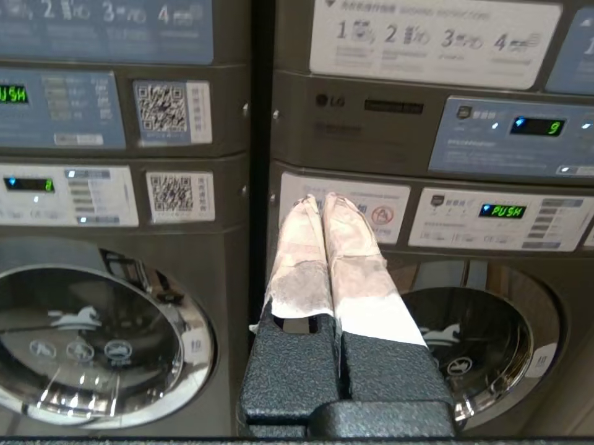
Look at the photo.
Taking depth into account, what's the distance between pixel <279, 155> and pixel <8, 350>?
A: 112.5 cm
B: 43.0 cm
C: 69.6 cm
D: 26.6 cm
C
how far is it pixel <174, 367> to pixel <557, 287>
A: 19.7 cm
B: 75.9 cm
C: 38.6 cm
B
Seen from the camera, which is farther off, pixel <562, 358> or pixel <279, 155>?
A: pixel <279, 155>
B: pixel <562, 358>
B
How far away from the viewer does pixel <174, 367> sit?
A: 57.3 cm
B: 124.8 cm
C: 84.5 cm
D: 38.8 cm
C
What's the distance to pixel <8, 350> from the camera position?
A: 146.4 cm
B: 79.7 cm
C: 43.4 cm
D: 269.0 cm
B
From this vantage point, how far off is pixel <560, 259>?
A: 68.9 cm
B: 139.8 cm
A
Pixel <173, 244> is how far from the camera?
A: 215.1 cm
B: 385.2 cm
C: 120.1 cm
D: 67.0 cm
D
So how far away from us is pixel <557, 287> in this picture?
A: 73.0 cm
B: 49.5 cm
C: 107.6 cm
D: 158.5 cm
A
